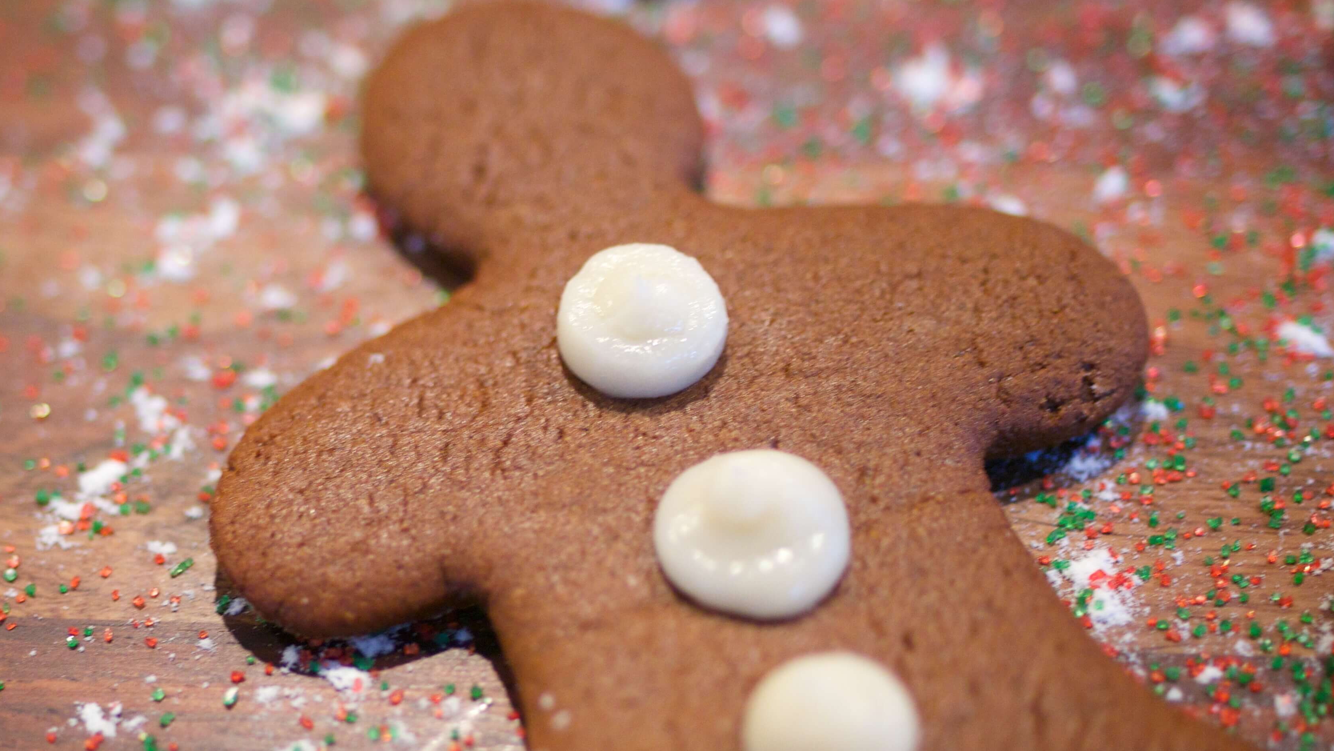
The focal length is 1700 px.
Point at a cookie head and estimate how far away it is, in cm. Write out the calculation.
Position in the image: (521, 127)
Edges: (364, 140), (692, 109)
Apparent size = sqrt((692 - 364)**2 + (140 - 109)**2) = 329 px
True size ~ 3.0 cm
Distance = focal length * true size / apparent size = 1700 * 3.0 / 329 = 15.5 cm
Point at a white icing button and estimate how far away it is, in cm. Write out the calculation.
Position in the image: (753, 533)
Edges: (656, 526), (849, 540)
Apparent size = sqrt((849 - 656)**2 + (540 - 526)**2) = 194 px
True size ~ 1.4 cm
Distance = focal length * true size / apparent size = 1700 * 1.4 / 194 = 12.3 cm
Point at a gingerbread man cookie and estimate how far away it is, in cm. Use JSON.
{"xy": [759, 623], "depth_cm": 12.6}
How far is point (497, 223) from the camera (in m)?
0.148
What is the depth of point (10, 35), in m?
0.180
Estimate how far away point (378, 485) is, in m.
0.134
